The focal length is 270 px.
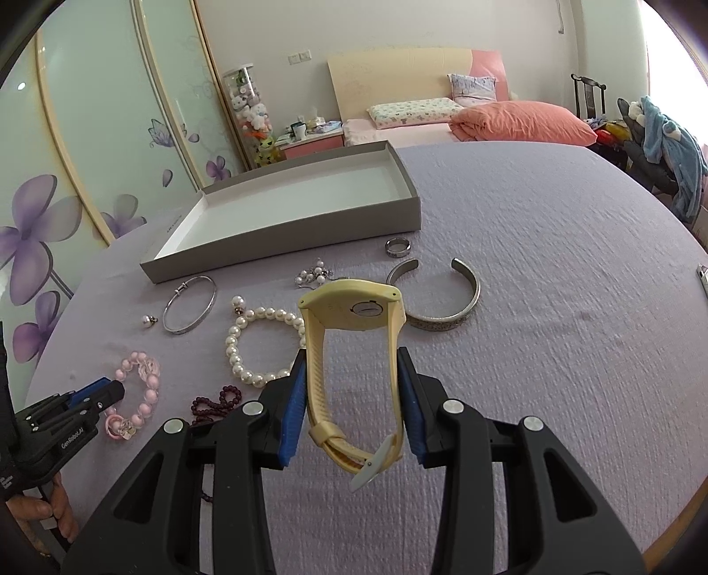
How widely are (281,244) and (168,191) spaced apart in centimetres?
131.7

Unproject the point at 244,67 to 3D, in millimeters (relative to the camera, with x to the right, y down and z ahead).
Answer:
(-809, -1637, 1414)

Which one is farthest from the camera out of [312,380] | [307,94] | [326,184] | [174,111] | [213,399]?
[307,94]

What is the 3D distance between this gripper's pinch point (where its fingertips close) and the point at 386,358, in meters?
0.039

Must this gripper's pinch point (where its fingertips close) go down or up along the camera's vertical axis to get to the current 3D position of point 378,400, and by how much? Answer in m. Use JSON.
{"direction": "down", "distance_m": 0.027}

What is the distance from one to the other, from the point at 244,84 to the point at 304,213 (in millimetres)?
1994

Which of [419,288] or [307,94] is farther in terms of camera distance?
[307,94]

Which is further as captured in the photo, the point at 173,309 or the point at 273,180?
the point at 273,180

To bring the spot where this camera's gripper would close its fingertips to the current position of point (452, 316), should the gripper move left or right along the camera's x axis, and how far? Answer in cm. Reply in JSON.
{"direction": "right", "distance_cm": 6.2}

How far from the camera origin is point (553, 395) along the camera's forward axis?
117mm

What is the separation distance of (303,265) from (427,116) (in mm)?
1768

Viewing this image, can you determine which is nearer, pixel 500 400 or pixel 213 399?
pixel 500 400

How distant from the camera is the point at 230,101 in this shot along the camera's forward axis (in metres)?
1.634

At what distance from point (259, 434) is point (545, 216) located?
0.306 meters

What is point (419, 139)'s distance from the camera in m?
1.318

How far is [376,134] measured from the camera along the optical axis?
59.44 inches

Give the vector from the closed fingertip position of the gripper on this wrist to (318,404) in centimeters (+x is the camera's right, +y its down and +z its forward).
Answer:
(-1.5, 1.0, -2.9)

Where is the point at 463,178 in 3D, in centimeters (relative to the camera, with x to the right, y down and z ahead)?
(14.0, -13.9, 30.9)

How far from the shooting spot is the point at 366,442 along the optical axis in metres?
0.128

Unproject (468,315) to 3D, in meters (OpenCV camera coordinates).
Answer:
(0.077, 0.018, 0.169)

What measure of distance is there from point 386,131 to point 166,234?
1.579m

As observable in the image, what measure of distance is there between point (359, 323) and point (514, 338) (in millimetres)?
104

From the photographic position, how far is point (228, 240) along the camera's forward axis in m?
0.241

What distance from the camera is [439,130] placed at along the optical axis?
141.0 cm

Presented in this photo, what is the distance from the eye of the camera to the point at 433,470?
0.361ft

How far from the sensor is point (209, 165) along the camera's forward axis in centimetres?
149.7

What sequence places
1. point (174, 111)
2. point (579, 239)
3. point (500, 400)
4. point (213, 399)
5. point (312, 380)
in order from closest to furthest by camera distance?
point (312, 380)
point (500, 400)
point (213, 399)
point (579, 239)
point (174, 111)
